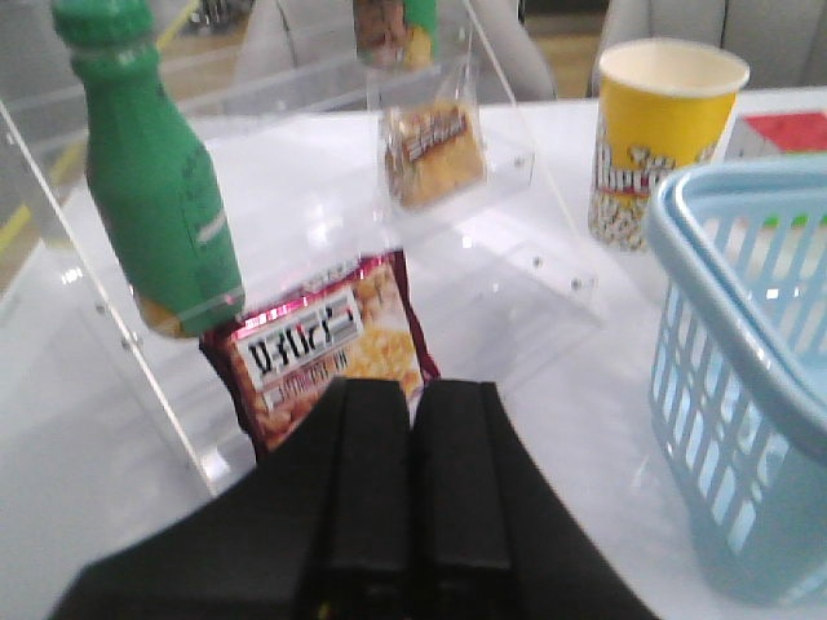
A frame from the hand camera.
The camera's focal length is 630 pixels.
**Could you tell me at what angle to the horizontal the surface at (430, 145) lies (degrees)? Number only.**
82

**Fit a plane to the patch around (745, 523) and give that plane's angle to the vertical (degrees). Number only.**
6

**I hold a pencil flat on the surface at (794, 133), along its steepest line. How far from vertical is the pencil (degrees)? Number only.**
88

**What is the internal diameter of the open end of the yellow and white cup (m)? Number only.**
0.10

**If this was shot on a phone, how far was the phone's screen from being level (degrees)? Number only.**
48

